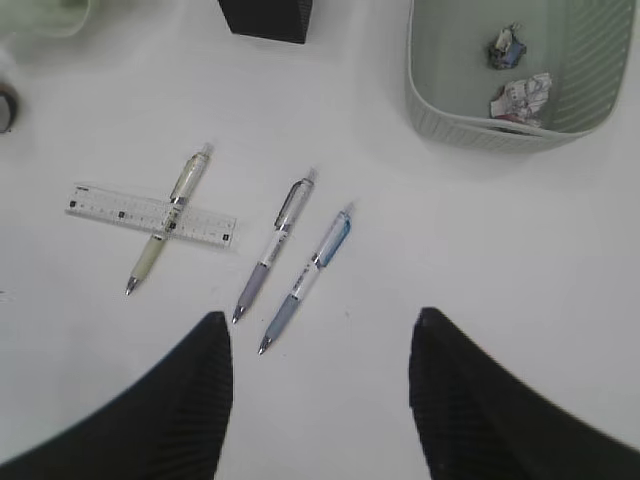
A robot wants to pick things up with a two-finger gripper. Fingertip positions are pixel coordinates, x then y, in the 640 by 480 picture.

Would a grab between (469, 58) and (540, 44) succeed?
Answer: Yes

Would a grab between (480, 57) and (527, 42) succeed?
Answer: Yes

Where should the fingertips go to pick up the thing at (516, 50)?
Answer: [[481, 37], [532, 64]]

